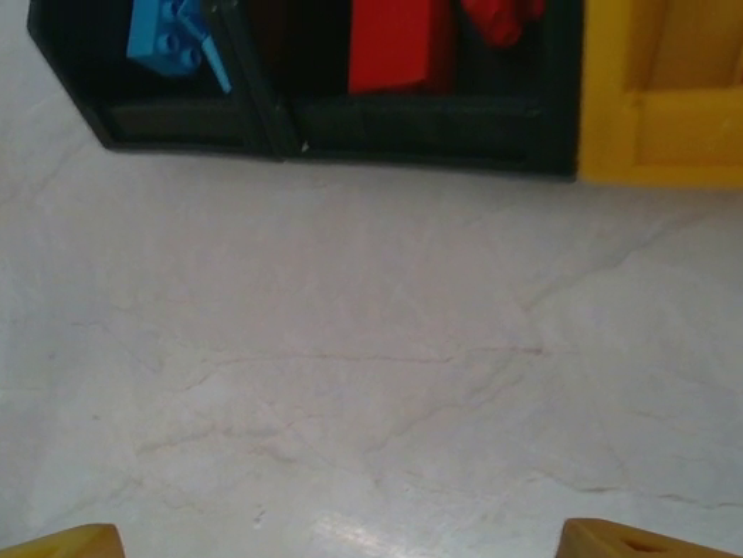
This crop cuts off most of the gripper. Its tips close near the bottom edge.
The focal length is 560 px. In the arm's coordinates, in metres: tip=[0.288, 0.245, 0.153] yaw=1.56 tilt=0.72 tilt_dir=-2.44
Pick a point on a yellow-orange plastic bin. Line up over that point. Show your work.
Yellow-orange plastic bin: at (677, 135)
Spot straight below the gripper: (520, 452)
Gap right in the picture ≈ 0.055 m
Gap up in the picture ≈ 0.096 m
Picture right, in the arm's axes = (cos(yaw), sin(yaw)) = (cos(1.56), sin(1.56)) = (0.011, 1.000)
Picture up, in the arm's axes = (-sin(yaw), cos(yaw)) = (-1.000, 0.011)
Move = gap right × picture right + gap up × picture up = 0.055 × (0.011, 1.000) + 0.096 × (-1.000, 0.011) = (-0.095, 0.056) m
Goal = tip + move = (0.288, 0.245) + (-0.095, 0.056) = (0.193, 0.301) m
Distance to move = √((-0.095)² + 0.056²) = 0.110 m
Lined up before the move (within 0.02 m)? 0.110 ≥ 0.02, so no
